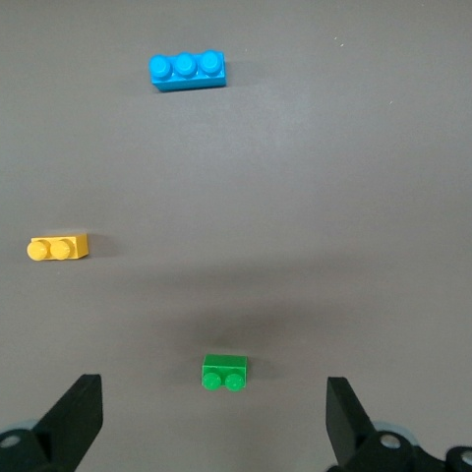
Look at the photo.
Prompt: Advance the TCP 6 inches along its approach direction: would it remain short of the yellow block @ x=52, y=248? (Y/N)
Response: Y

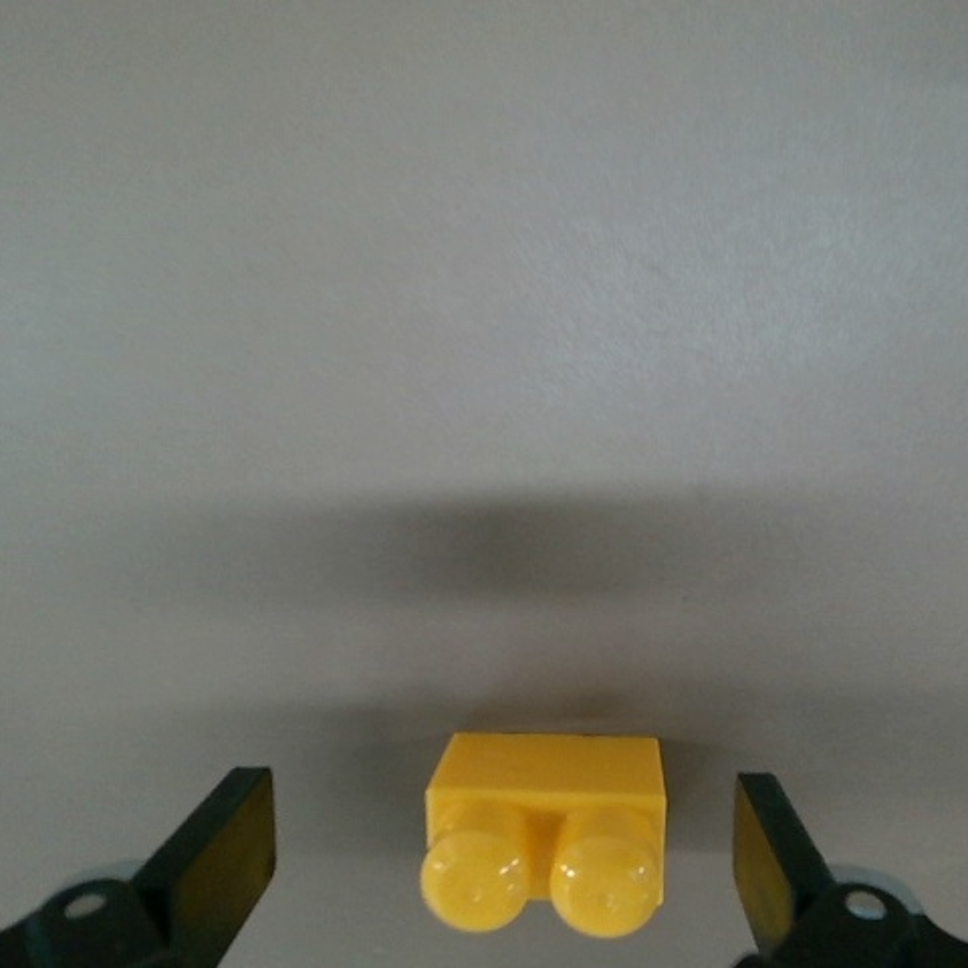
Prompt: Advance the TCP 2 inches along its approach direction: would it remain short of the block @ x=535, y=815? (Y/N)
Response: N

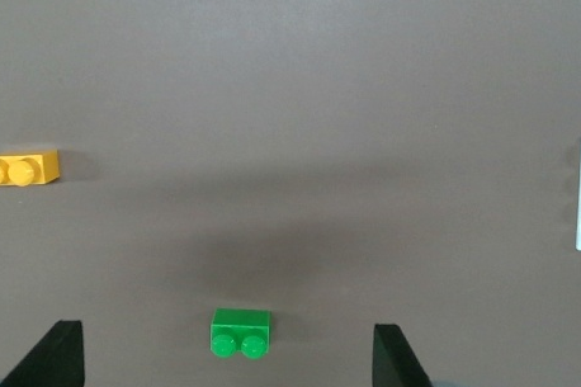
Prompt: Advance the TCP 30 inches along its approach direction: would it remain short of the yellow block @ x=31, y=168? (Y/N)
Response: N

